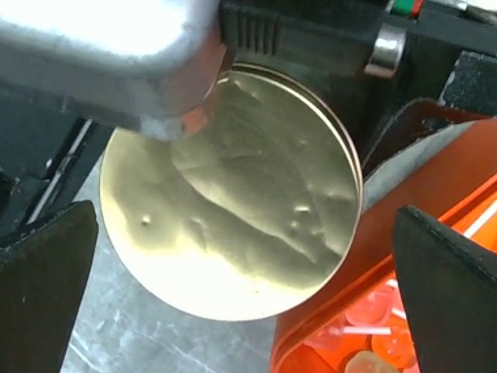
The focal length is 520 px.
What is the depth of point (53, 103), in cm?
6.8
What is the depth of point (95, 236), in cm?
15.3
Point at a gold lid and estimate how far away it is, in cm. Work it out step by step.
Pixel: (231, 218)
Opposite edges: (123, 263), (349, 140)
Size in pixels = sqrt((349 - 123)^2 + (263 - 140)^2) = 257 px
Physical size: about 8.3 cm
Distance from the camera = focal length * physical size / size in pixels = 520 * 8.3 / 257 = 16.8 cm
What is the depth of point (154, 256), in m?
0.169
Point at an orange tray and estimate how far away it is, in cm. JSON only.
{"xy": [495, 154], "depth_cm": 17.2}
